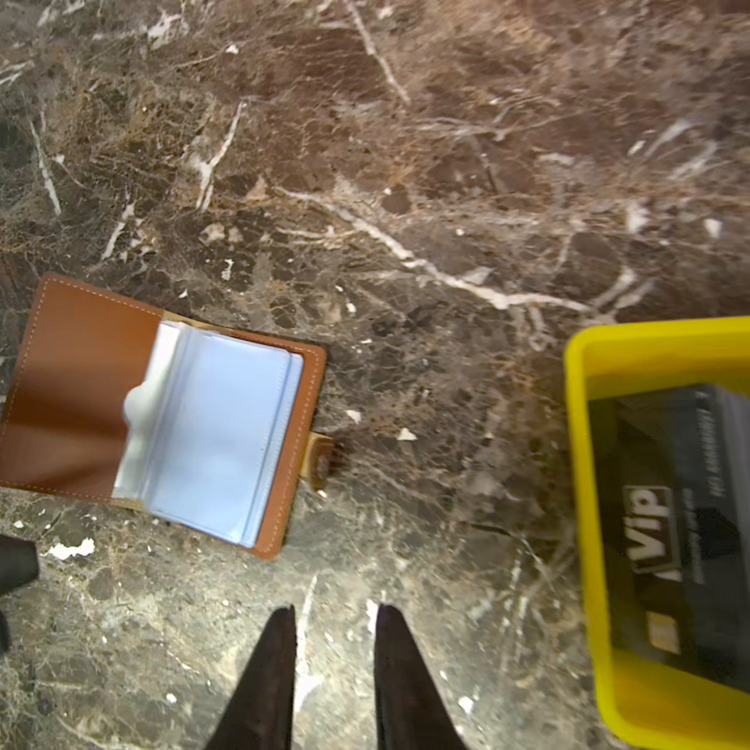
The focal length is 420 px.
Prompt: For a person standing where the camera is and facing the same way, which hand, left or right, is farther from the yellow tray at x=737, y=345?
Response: Left.

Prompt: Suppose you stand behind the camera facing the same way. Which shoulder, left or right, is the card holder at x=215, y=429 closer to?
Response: Left.

